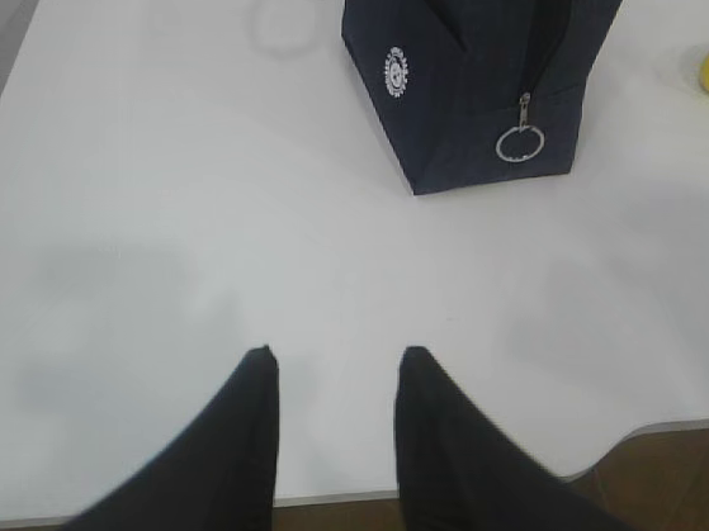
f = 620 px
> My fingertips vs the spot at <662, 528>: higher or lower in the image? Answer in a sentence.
In the image, the fingertips appear higher than the spot at <662, 528>.
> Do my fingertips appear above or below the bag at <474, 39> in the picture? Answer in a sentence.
The fingertips appear below the bag at <474, 39> in the picture.
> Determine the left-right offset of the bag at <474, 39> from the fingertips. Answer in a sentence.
Lining my fingers up with the bag at <474, 39> takes a sideways move of 0.080 m to the right.
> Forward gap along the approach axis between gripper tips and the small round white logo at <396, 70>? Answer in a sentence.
Ignoring sideways offset, the small round white logo at <396, 70> is ahead of the fingertips along the gripper's axis by 0.349 m.
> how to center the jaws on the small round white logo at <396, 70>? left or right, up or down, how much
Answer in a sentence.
The alignment correction needed for the small round white logo at <396, 70> in the gripper frame is 0.045 m to the right and 0.022 m up.
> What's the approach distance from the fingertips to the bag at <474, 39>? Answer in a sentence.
Along the gripper's pointing direction, the bag at <474, 39> lies ahead of the fingertips by 0.267 m.
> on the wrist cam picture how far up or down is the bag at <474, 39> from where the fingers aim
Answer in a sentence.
Seen from the wrist camera, the bag at <474, 39> sits off the gripper axis vertically, at 0.048 m up.
